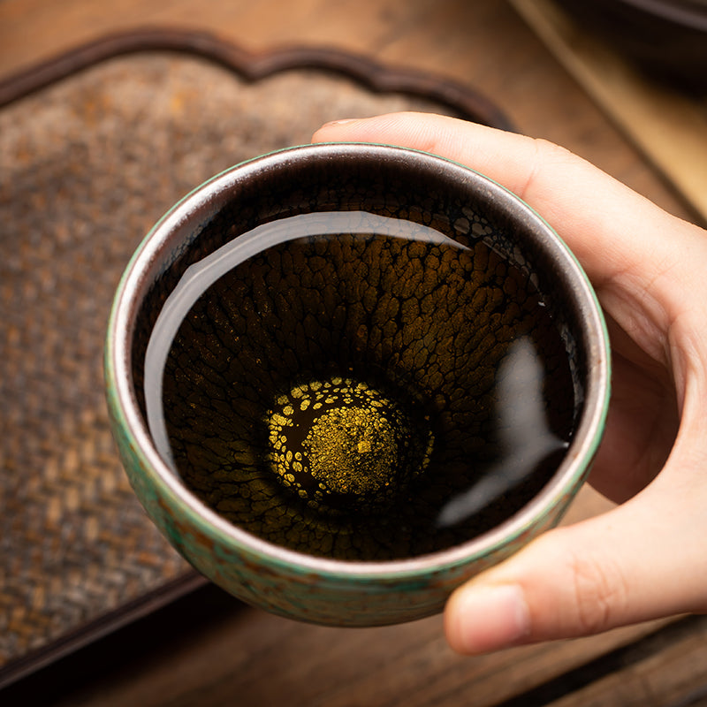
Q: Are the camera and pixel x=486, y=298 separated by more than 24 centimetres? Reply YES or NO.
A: NO.
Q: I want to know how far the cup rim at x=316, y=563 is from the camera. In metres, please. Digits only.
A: 0.142
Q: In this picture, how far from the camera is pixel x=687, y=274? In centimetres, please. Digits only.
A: 20.2
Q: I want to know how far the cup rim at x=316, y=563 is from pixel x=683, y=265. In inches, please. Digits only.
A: 3.9
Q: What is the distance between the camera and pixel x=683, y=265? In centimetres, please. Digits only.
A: 20.3
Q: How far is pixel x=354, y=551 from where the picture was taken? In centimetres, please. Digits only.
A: 17.2
